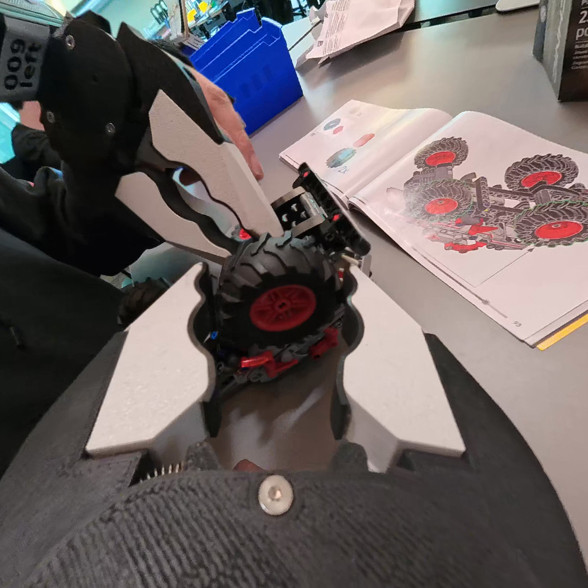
Query: Would you say the point at x=92, y=380 or the grey table at x=539, y=407 is farther from the camera?
Result: The grey table at x=539, y=407.
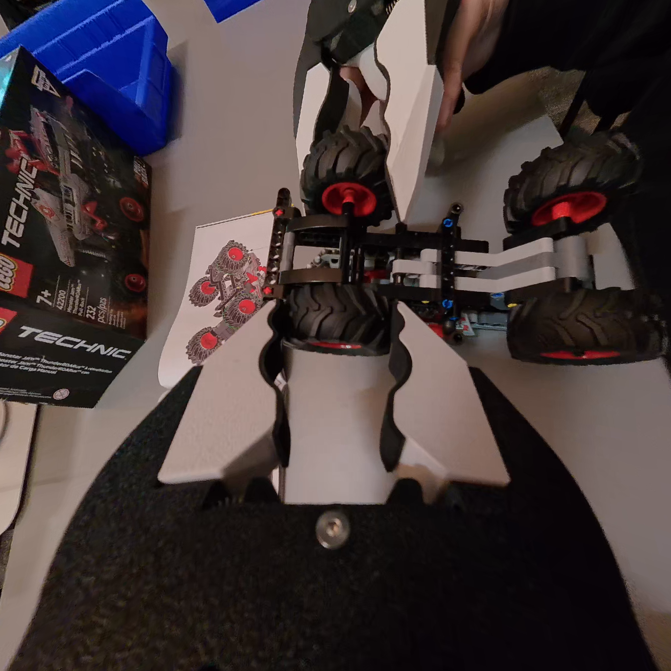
Query: Would you say the point at x=113, y=91 or the point at x=110, y=445 is farther from the camera?
Result: The point at x=113, y=91.
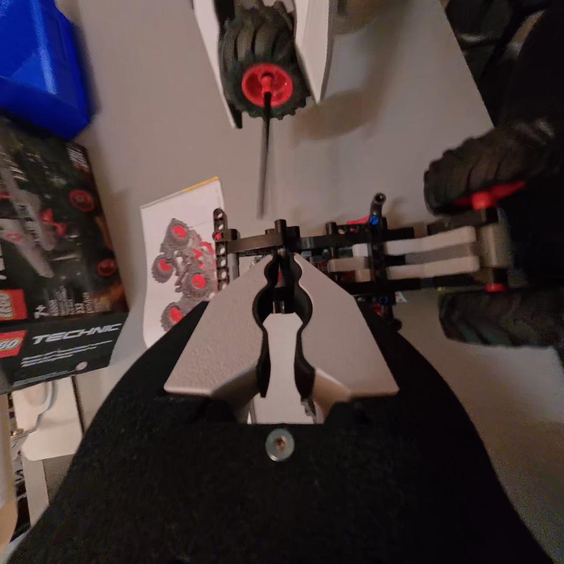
Query: Would you say the black lego truck chassis at x=335, y=244 or the thin black axle at x=264, y=158 is farther from the camera?
Result: The thin black axle.
